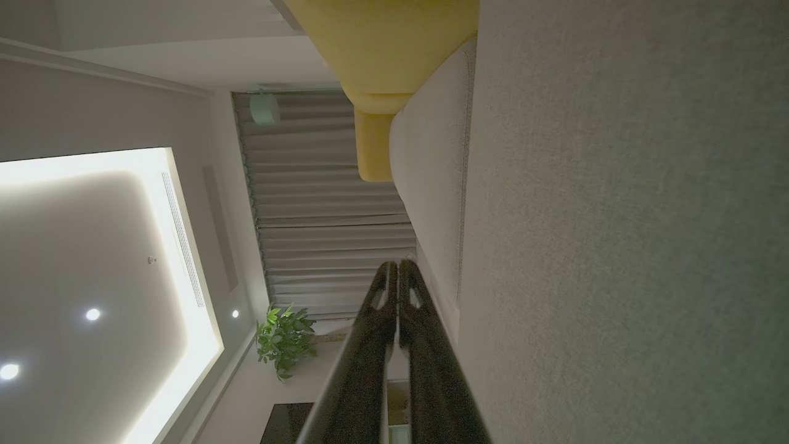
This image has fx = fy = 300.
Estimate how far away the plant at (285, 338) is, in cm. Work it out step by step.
Physical span ≈ 70.7 cm
Edges: (259, 361), (307, 319)
Span in pixels = √((307 - 259)² + (361 - 319)²) = 64 px
Depth = focal length · physical span / span in pixels = 300 · 70.7 / 64 = 331.4 cm
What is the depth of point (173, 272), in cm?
285.4
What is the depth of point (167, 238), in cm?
278.4
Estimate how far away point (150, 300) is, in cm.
255.0
